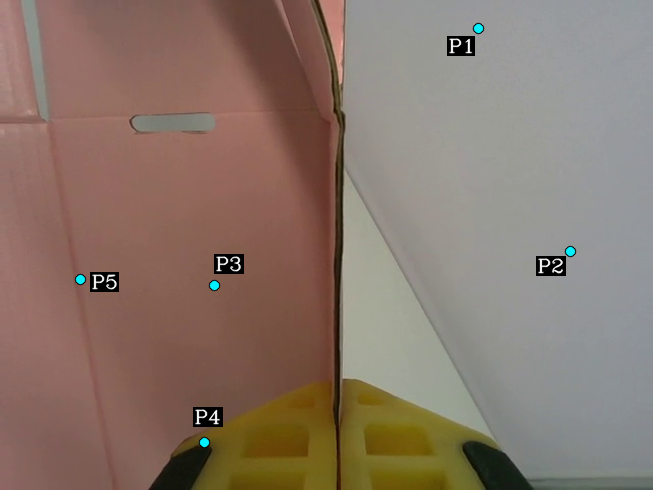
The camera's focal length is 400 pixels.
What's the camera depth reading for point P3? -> Close to 5.0 inches.
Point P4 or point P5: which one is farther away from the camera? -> Point P5 sits farther back.
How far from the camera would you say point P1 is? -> I'd say 16.1 inches.
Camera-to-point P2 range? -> Its depth is about 17.0 inches.
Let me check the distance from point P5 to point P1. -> That's roughly 17.2 inches.
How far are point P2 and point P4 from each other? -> About 18.3 inches apart.
